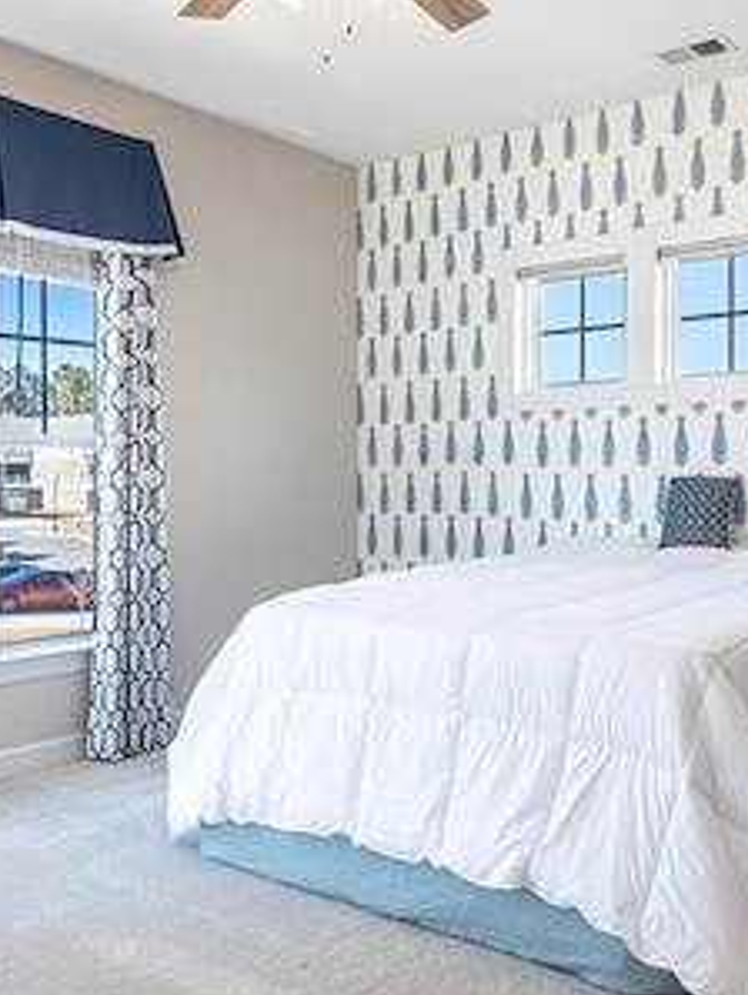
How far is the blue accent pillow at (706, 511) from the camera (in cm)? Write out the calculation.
Edges: (661, 511), (742, 511)
Real size: about 32.8 cm
Apparent size = 742 - 661 = 81 px
Focal length: about 1010 px
Distance = focal length * real size / apparent size = 1010 * 32.8 / 81 = 409.0 cm
